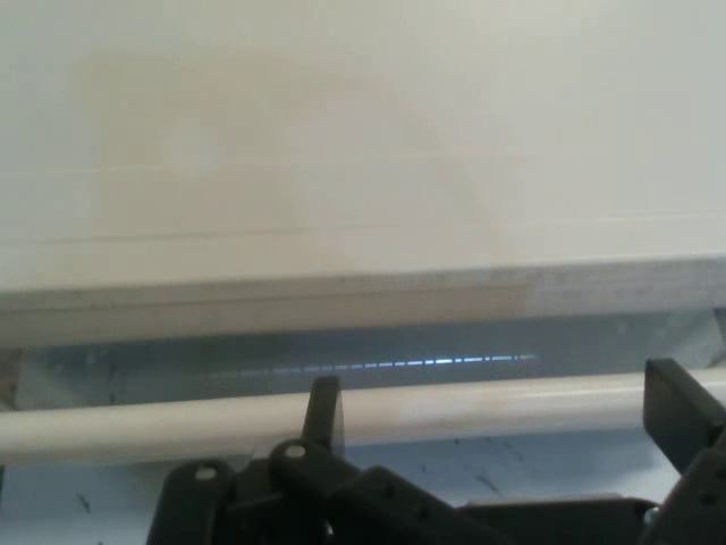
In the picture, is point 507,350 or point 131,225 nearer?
point 131,225

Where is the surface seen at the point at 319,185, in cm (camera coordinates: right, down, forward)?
(-1.8, -3.5, 27.8)

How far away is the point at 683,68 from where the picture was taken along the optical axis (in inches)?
12.30

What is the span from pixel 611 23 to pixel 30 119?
0.259 metres

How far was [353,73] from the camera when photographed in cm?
30.1

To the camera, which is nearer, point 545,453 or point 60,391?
point 60,391

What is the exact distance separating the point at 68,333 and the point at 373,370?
0.311 metres

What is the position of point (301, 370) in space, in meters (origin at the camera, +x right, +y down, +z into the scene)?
(-0.050, 0.079, 0.547)

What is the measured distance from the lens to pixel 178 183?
27.5cm

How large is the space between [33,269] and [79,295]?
1.9 cm

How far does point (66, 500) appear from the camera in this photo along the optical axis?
0.507 meters

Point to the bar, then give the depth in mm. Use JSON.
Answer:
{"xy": [170, 424], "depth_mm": 246}

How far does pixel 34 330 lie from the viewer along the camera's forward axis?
272 millimetres

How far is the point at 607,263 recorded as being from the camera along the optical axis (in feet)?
0.903

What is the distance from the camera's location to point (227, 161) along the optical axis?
0.281 m

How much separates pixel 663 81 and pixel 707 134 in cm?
3.2

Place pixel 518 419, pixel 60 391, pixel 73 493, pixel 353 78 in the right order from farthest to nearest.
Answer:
pixel 73 493
pixel 60 391
pixel 353 78
pixel 518 419

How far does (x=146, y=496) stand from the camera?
0.512 m
